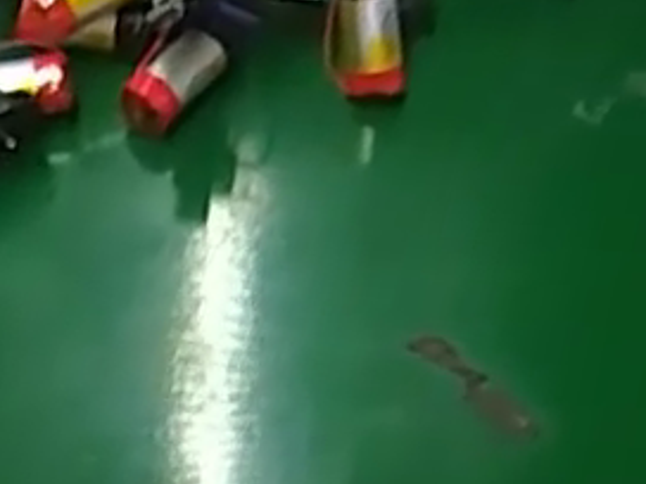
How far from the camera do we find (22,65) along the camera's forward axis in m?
0.407

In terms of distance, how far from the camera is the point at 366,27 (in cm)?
39.9

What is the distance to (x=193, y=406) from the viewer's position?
35.4 centimetres

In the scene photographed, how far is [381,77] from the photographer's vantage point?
0.408 meters

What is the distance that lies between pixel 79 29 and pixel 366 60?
0.079 metres

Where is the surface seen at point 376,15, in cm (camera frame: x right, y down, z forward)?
(1.4, -5.9, 39.9)

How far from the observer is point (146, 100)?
400mm

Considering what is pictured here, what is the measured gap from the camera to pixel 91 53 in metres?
0.423

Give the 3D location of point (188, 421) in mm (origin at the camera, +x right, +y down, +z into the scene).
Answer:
(-31, 41, 351)

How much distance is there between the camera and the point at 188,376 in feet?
1.169

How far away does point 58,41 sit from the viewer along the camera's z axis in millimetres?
413

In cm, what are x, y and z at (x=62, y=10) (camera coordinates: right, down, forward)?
(-6.9, -6.2, 40.6)

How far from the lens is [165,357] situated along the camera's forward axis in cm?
35.4
